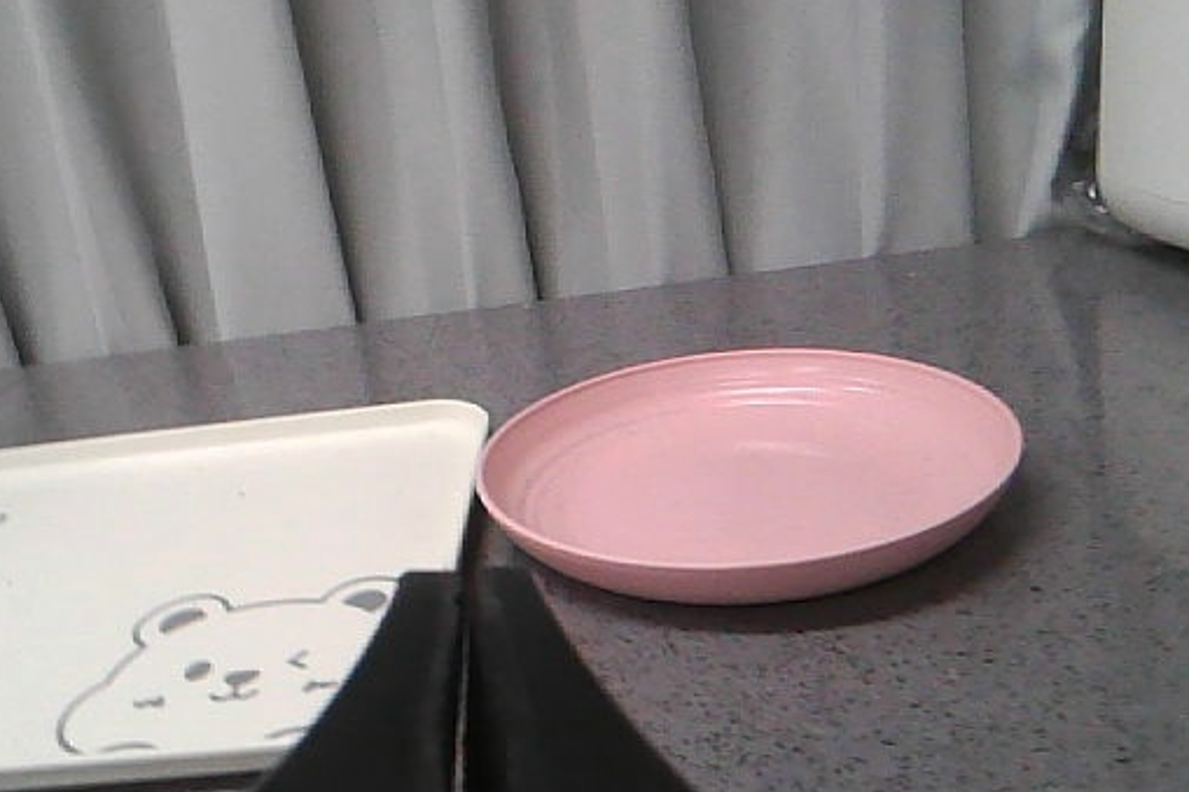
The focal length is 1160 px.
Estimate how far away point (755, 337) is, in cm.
64.5
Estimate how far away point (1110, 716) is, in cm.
30.6
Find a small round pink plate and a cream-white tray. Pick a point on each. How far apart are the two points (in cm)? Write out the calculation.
Small round pink plate: pixel (774, 473), depth ≈ 45.8 cm
Cream-white tray: pixel (145, 606), depth ≈ 44.2 cm
Gap across the image ≈ 24.8 cm
Depth gap = 45.8 − 44.2 = 1.6 cm
Straight-line distance = √(gap across the image² + depth gap²) = √(24.8² + 1.6²) = 24.9 cm
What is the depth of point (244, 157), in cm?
77.4
